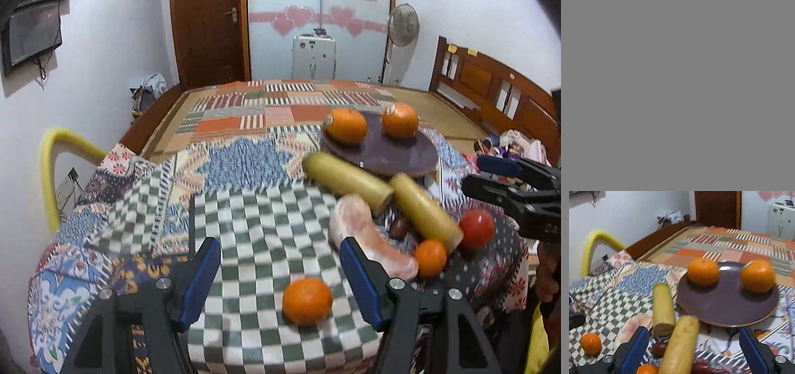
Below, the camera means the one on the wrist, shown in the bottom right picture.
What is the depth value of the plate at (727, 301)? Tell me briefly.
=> Depth: 0.257 m.
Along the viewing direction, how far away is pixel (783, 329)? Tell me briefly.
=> I'd estimate 0.194 m.
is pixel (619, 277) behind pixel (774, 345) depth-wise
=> Yes
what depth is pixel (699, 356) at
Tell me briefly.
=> Approximately 0.184 m.
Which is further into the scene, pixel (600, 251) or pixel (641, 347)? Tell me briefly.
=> Pixel (600, 251) is further away.
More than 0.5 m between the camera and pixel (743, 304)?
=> No
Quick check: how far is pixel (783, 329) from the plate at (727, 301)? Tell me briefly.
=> ~0.114 m
